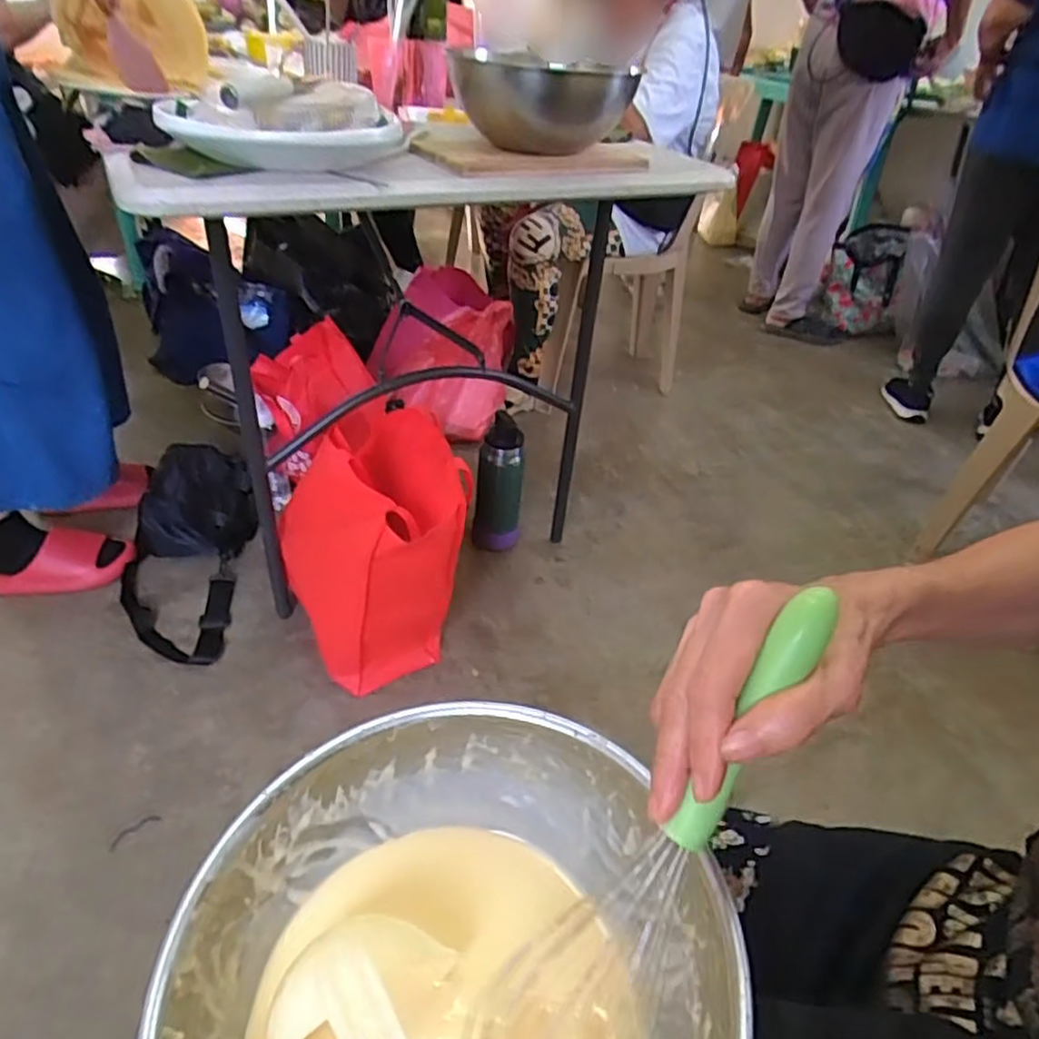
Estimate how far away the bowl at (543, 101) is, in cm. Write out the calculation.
Endpoints: (446, 57), (638, 87)
Physical size: about 23.0 cm
Apparent size = sqrt((638 - 446)^2 + (87 - 57)^2) = 194 px
Focal length: about 690 px
Depth = focal length * physical size / apparent size = 690 * 23.0 / 194 = 81.8 cm
